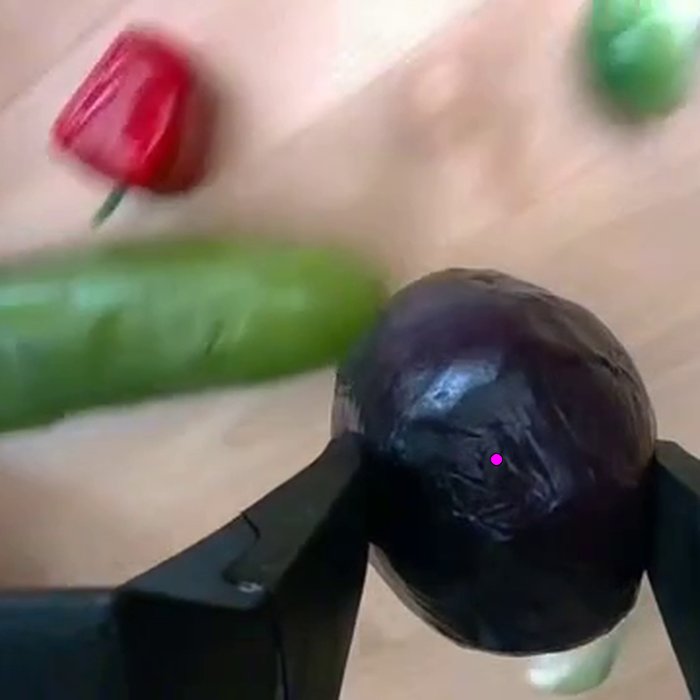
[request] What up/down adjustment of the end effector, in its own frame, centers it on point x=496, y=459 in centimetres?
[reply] 1.3cm up
